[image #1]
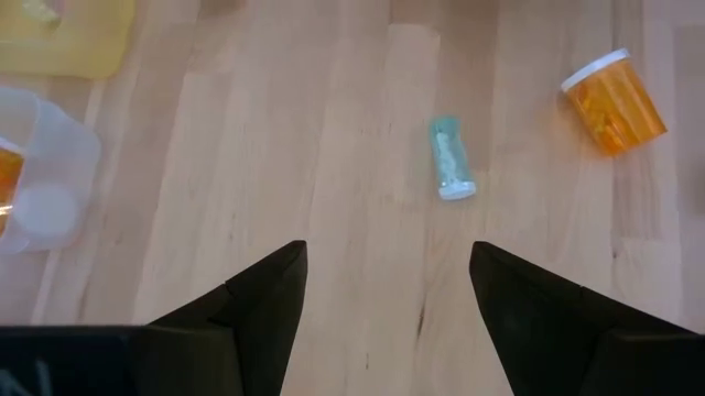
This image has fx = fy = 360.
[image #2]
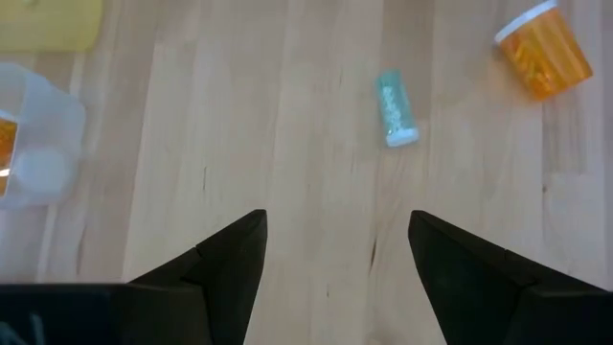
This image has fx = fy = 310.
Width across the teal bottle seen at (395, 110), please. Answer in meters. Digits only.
0.025
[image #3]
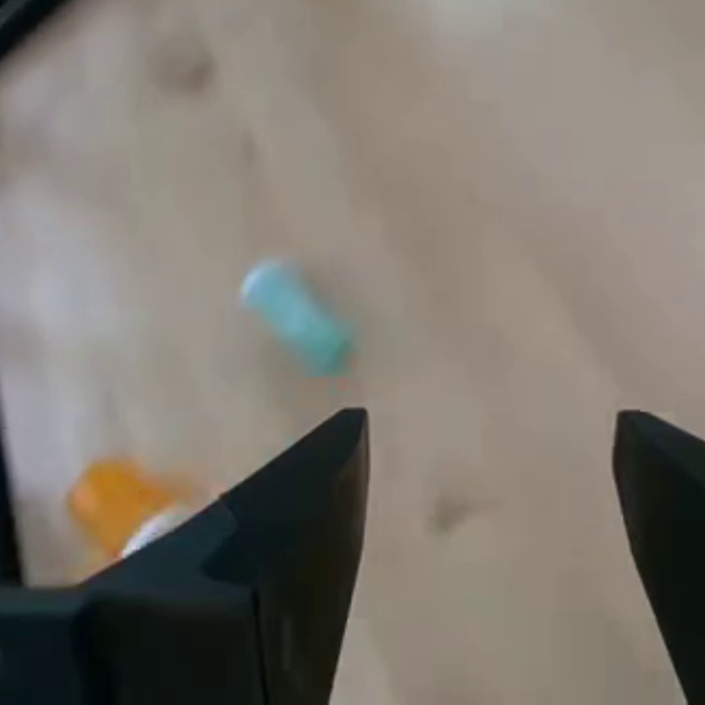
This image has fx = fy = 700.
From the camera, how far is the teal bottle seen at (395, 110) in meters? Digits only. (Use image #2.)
0.270
